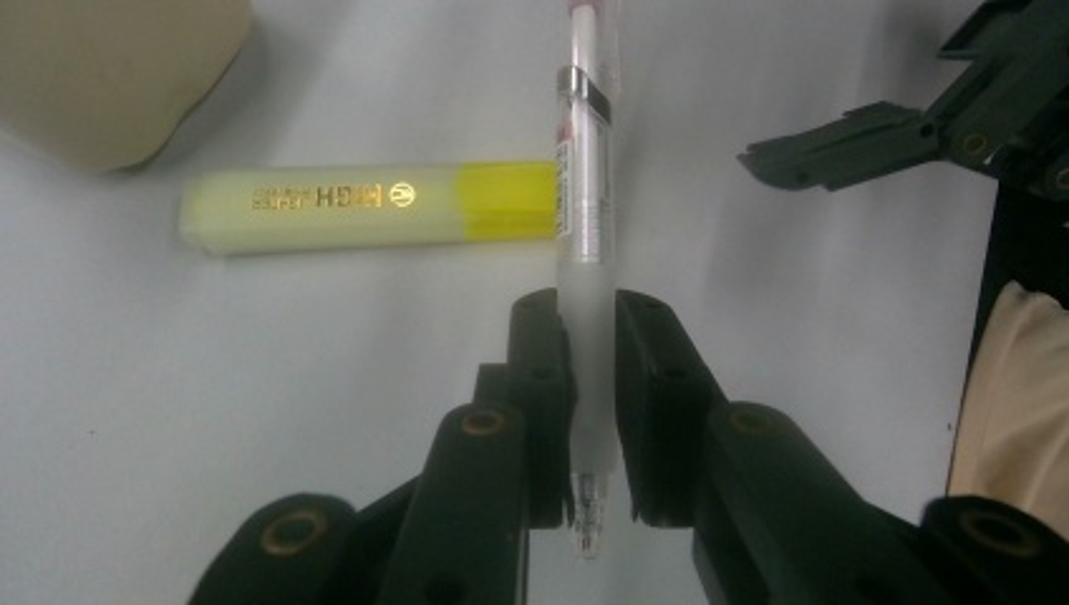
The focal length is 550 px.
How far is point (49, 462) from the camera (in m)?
0.148
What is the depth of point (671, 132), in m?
0.195
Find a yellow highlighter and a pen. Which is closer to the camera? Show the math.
Yellow highlighter: at (276, 207), depth ~ 15.8 cm
Pen: at (583, 278), depth ~ 9.1 cm
Comparison: 9.1 < 15.8
Answer: pen
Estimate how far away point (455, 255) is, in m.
0.175
